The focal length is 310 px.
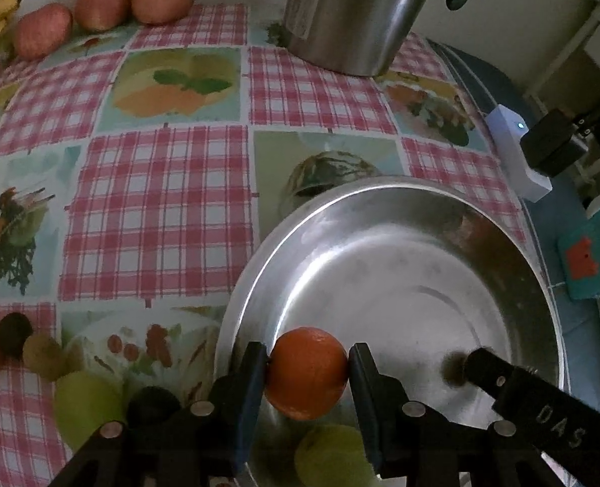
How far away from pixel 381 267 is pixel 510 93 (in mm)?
440

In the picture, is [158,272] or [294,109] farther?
[294,109]

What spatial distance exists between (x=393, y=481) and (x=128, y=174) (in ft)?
0.823

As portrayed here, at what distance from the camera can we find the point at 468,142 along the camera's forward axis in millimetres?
266

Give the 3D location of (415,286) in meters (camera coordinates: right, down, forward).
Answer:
(0.075, 0.027, 0.188)

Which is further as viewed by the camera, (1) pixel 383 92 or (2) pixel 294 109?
(1) pixel 383 92

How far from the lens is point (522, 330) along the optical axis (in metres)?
0.180

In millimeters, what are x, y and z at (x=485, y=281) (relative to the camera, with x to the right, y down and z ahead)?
(136, 26, 197)

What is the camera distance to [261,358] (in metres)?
0.108

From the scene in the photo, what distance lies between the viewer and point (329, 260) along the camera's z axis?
176 mm

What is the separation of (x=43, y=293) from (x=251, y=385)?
0.147m

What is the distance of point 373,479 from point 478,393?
107 millimetres

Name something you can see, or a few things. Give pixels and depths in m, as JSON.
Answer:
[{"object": "tabletop", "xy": [158, 197], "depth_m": 0.176}, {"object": "bowl", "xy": [398, 197], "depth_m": 0.179}, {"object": "green fruit", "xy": [336, 462], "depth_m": 0.108}]

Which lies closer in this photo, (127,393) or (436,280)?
(127,393)

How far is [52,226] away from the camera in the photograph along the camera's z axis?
15.3cm

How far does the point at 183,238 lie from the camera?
0.170 meters

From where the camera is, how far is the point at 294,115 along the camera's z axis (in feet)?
0.743

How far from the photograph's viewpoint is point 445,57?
349mm
